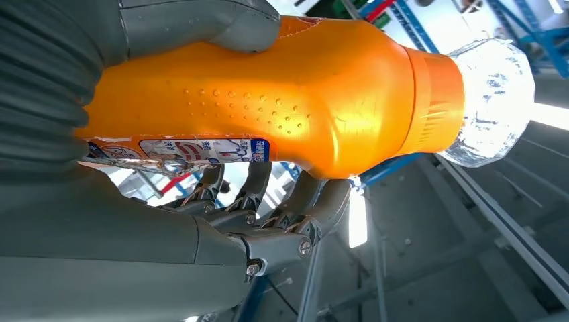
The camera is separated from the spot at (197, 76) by 4 inches.
